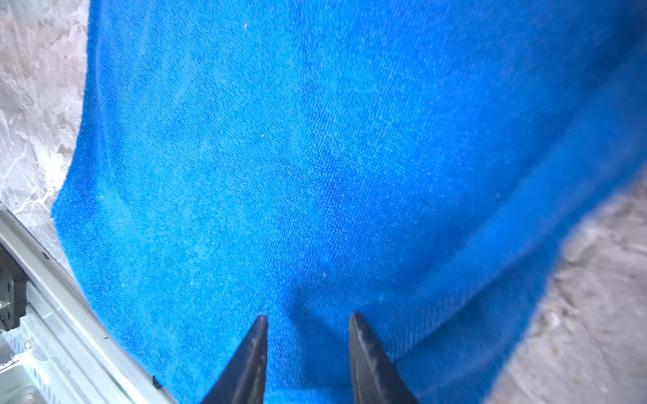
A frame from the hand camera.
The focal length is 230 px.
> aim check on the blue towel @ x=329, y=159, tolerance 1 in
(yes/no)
no
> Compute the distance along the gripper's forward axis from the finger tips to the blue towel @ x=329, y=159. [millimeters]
The forward distance from the fingertips along the gripper's axis to the blue towel @ x=329, y=159 is 28 mm.
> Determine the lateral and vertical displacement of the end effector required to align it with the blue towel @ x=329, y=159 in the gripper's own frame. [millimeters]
In the gripper's own frame, pointing the fingers straight at the blue towel @ x=329, y=159 calls for a shift of 9 mm right and 59 mm up.
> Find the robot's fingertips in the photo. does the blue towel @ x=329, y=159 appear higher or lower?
In the photo, the blue towel @ x=329, y=159 appears higher than the robot's fingertips.
